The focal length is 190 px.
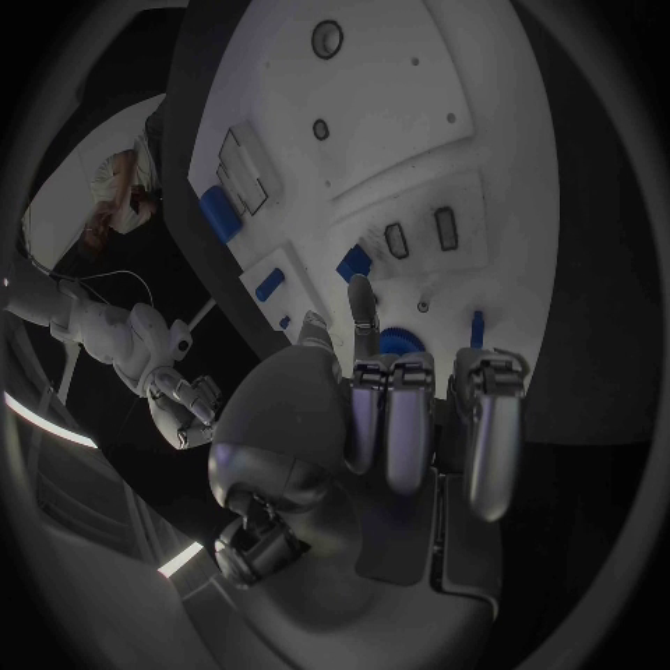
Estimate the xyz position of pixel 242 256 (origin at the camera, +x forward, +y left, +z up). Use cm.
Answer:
(27.0, 15.2, 10.3)

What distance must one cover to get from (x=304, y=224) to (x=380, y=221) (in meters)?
0.083

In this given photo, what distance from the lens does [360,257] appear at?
0.478 ft

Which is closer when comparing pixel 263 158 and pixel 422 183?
pixel 422 183

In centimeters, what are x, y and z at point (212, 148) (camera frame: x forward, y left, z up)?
(15.8, 15.3, 18.5)

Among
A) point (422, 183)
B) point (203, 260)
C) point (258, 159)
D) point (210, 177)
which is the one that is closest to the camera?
point (422, 183)

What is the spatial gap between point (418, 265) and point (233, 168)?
0.618 feet

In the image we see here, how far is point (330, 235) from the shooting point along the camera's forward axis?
6.22 inches

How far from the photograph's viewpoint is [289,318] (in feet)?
0.940

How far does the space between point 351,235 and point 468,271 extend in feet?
0.313

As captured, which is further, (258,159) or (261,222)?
(261,222)

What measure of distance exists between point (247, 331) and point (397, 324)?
477 mm

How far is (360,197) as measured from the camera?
0.130m

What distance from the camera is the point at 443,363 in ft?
0.625

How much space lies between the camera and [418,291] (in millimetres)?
156

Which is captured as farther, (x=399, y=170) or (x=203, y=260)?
(x=203, y=260)

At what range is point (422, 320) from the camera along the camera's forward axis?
173mm

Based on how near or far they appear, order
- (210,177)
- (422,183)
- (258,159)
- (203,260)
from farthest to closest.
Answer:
(203,260) → (210,177) → (258,159) → (422,183)

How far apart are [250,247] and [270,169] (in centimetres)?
12.0

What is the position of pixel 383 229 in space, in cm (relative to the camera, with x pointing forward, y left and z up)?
(12.9, -3.4, 6.3)

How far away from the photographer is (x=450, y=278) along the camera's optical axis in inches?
5.16

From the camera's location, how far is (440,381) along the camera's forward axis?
0.210m

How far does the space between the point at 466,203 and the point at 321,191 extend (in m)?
0.112
